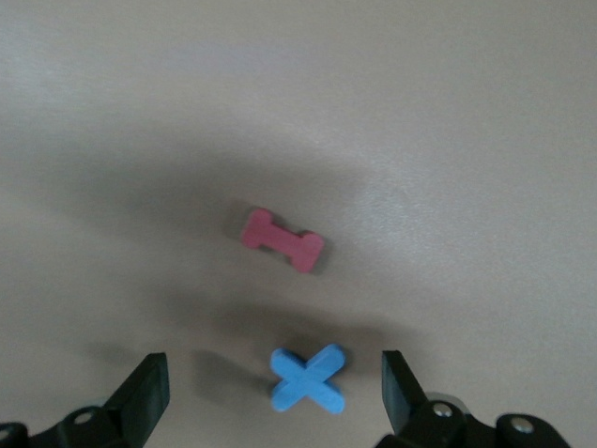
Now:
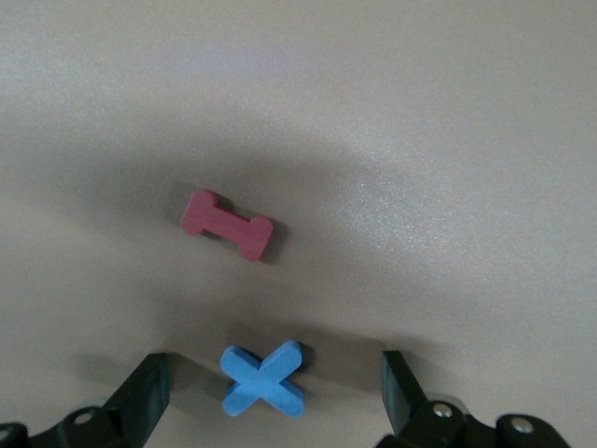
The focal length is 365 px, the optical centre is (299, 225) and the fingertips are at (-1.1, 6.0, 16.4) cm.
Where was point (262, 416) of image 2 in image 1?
[307, 412]
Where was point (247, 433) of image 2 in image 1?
[290, 427]
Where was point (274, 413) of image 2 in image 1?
[318, 410]
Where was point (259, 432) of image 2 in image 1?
[302, 427]
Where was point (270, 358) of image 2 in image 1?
[315, 359]
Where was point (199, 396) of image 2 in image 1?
[246, 393]
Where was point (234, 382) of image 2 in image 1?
[281, 381]
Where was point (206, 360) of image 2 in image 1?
[256, 359]
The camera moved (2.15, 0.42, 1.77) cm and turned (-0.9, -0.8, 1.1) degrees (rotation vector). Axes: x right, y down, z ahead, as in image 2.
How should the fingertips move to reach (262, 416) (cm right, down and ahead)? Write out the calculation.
Same point in image 1: (307, 412)
Lens distortion: small
Without the rotation = (307, 412) rotated by (0.9, 0.8, -1.1) degrees = (316, 405)
Disparity in x = 316 - 262 = 54 px
Pixels from centre = 316 - 299 = 17 px
Depth = (focal length · move right - pixels from centre · move ahead) / disparity = (365 · 2.15 - 17 · 1.77) / 54 = (784.75 - 30.09) / 54 = 754.66 / 54 = 14.0 cm
Right of the camera = (x - centre x) · depth / focal length = (262 - 299) · 14.0 / 365 = -1.4 cm
Down from the camera = (y - centre y) · depth / focal length = (416 - 225) · 14.0 / 365 = 7.3 cm
From the fingertips = (right, down, depth) - fingertips = (-1.4, 7.3, 14.0) - (-1.1, 6.0, 16.4) = (-0.3, 1.3, -2.4) cm
Would closing now pinch that exact spot? maybe
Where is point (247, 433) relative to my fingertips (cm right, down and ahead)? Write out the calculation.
Same point in image 1: (290, 427)
Lens distortion: small
Without the rotation = (290, 427) rotated by (0.9, 0.8, -1.1) degrees = (299, 420)
Disparity in x = 299 - 247 = 52 px
Pixels from centre = 299 - 299 = 0 px
Depth = (focal length · move right - pixels from centre · move ahead) / disparity = (365 · 2.15 - 0 · 1.77) / 52 = (784.75 - 0) / 52 = 784.75 / 52 = 15.1 cm
Right of the camera = (x - centre x) · depth / focal length = (247 - 299) · 15.1 / 365 = -2.2 cm
Down from the camera = (y - centre y) · depth / focal length = (433 - 225) · 15.1 / 365 = 8.6 cm
From the fingertips = (right, down, depth) - fingertips = (-2.2, 8.6, 15.1) - (-1.1, 6.0, 16.4) = (-1.1, 2.6, -1.3) cm
Would closing now pinch that exact spot? no
